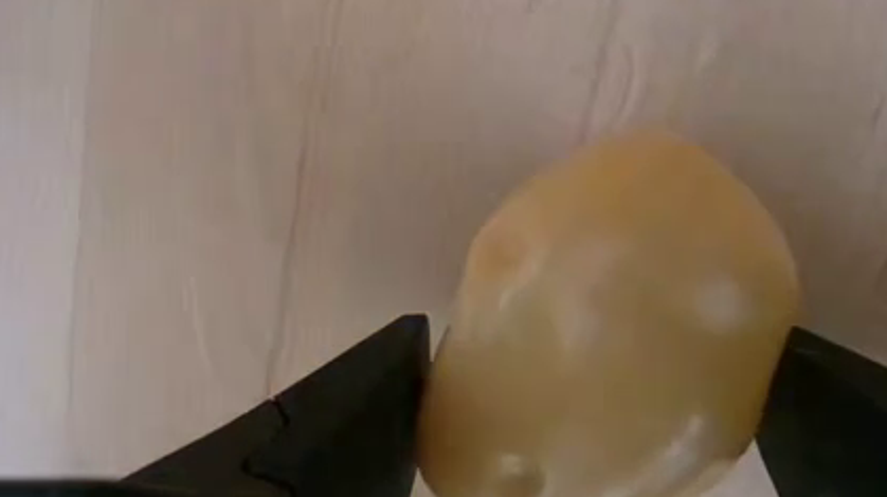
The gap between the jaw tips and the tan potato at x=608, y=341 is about 3.3 centimeters.
